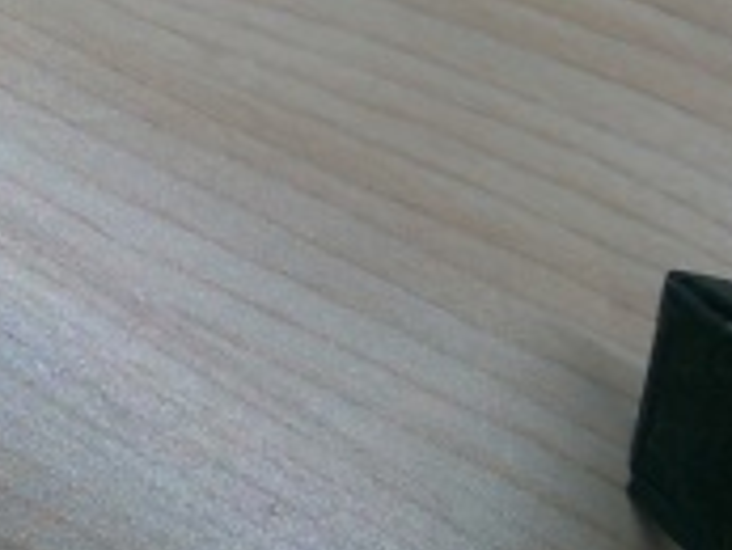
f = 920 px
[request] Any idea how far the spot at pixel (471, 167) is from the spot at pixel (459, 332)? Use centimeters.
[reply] roughly 2.2 cm
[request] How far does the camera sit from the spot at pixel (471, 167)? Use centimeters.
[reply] roughly 12.0 cm
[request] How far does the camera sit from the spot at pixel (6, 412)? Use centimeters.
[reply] roughly 9.6 cm
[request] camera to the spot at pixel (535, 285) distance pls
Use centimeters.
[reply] roughly 11.5 cm
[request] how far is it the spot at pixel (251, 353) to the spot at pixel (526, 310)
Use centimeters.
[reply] roughly 3.3 cm
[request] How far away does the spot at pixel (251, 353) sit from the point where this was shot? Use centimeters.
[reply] roughly 10.5 cm
